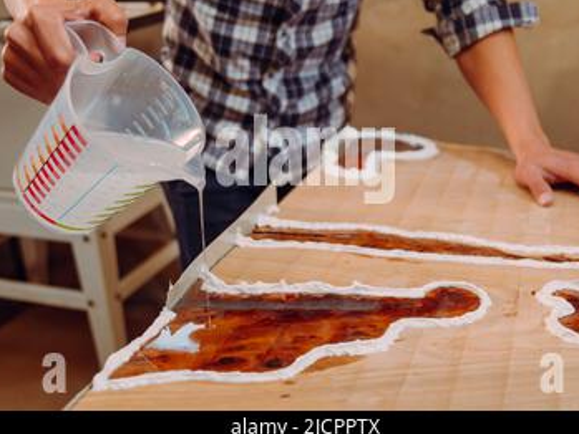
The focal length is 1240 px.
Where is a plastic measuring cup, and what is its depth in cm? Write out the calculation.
Pixel: (107, 136)
Edge pixels: (43, 224), (158, 65)
Size in the image = √((158 - 43)² + (224 - 65)²) = 196 px
Actual size ≈ 16.7 cm
Distance = focal length · actual size / size in the image = 1240 · 16.7 / 196 = 105.7 cm
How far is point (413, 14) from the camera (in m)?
1.879
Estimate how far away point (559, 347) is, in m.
1.069
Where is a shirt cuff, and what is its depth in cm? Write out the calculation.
Pixel: (481, 24)
Edge pixels: (435, 38), (536, 7)
Size in the image = √((536 - 435)² + (38 - 7)²) = 106 px
Actual size ≈ 12.3 cm
Distance = focal length · actual size / size in the image = 1240 · 12.3 / 106 = 143.9 cm
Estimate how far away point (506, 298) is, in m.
1.141
